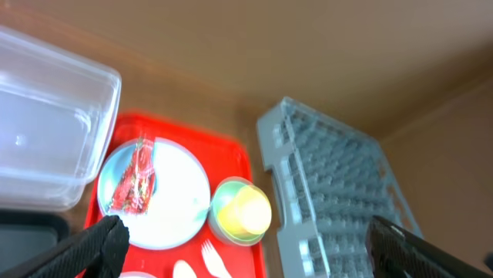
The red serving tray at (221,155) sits 55.8 centimetres from the camera.
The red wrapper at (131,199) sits 38.4 centimetres from the camera.
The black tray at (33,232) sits 30.4 centimetres from the camera.
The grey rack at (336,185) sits 65.3 centimetres from the camera.
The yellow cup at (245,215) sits 40.7 centimetres from the camera.
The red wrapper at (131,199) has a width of 4.9 centimetres.
